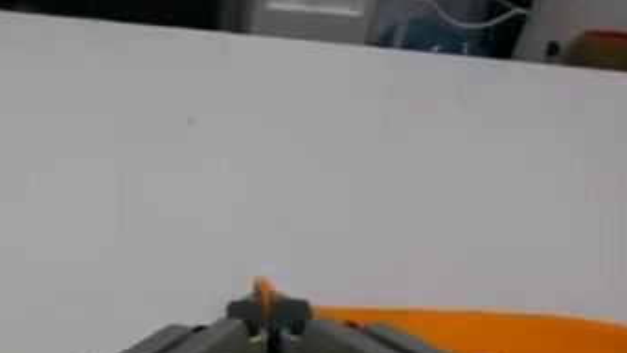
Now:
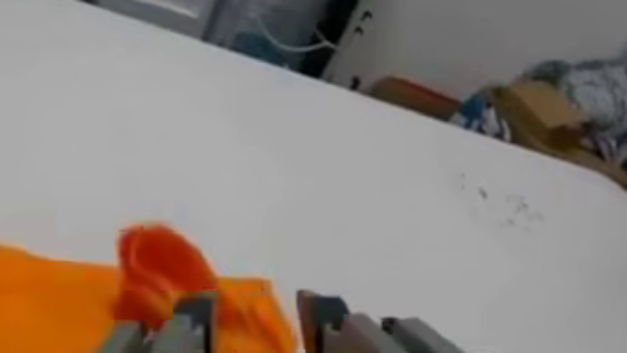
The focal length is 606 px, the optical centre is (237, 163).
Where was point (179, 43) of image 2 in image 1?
[449, 67]
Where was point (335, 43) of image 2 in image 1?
[527, 7]
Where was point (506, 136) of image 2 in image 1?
out of view
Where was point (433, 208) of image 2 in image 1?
out of view
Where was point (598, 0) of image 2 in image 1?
out of view
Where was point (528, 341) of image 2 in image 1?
out of view
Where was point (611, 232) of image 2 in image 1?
out of view
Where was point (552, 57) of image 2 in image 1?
out of view
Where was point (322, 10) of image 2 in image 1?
out of view
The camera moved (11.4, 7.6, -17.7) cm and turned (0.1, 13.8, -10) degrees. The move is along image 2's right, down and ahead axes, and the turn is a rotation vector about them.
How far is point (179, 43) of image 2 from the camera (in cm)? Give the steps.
Same point in image 1: (449, 67)
Lens distortion: small
With the camera's turn undone = (449, 67) rotated by (-0.1, -13.8, 10) degrees = (308, 97)
Parallax in x = 308 - 179 = 129 px
Pixels from centre = 308 - 237 = 71 px
Depth = (focal length · move right - pixels from centre · move ahead) / parallax = (606 · 11.4 - 71 · (-17.7)) / 129 = (6908.4 - (-1256.7)) / 129 = 8165.1 / 129 = 63.3 cm
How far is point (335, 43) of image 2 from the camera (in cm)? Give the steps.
Same point in image 1: (527, 7)
Lens distortion: small
With the camera's turn undone = (527, 7) rotated by (-0.1, -13.8, 10) degrees = (384, 57)
Parallax in x = 384 - 335 = 49 px
Pixels from centre = 384 - 237 = 147 px
Depth = (focal length · move right - pixels from centre · move ahead) / parallax = (606 · 11.4 - 147 · (-17.7)) / 49 = (6908.4 - (-2601.9)) / 49 = 9510.3 / 49 = 194.1 cm
